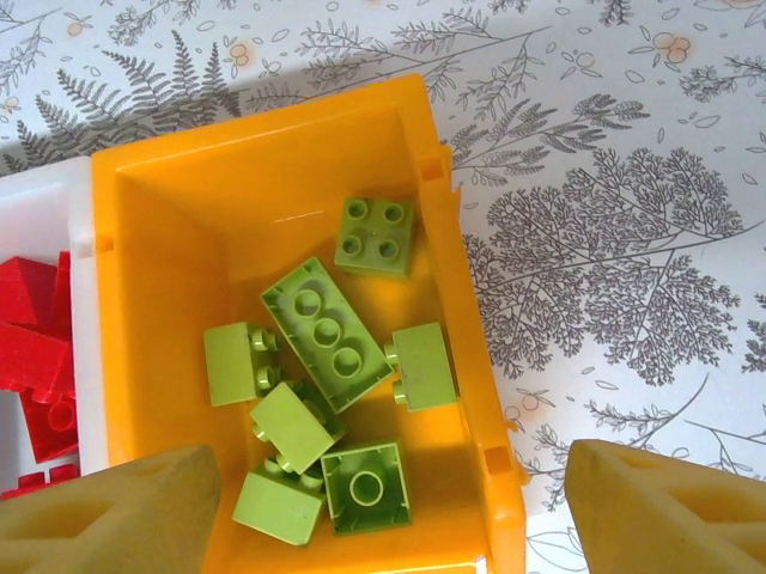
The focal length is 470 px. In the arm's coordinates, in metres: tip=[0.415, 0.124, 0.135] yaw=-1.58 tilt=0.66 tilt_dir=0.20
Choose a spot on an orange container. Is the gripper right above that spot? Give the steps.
Orange container: at (156, 275)
Going straight down, the gripper lands at: (431, 419)
Offset right in the image ≈ -0.095 m
Offset up in the image ≈ 0.056 m
Image right, in the arm's axes = (cos(yaw), sin(yaw)) = (cos(-1.58), sin(-1.58)) = (-0.009, -1.000)
Image up, in the arm's axes = (-sin(yaw), cos(yaw)) = (1.000, -0.009)
Move = offset right * image right + offset up * image up = -0.095 * (-0.009, -1.000) + 0.056 * (1.000, -0.009) = (0.057, 0.094) m
Goal = tip + move = (0.415, 0.124) + (0.057, 0.094) = (0.472, 0.218) m
Distance to move = sqrt(0.057^2 + 0.094^2) = 0.110 m
Lined up (within 0.02 m)? 0.110 >= 0.02, so no
